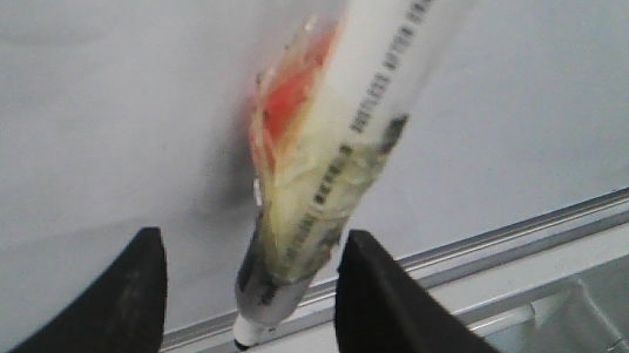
the whiteboard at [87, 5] gripper-relative location:
Left by 2.4 cm, up by 5.5 cm, back by 1.1 cm
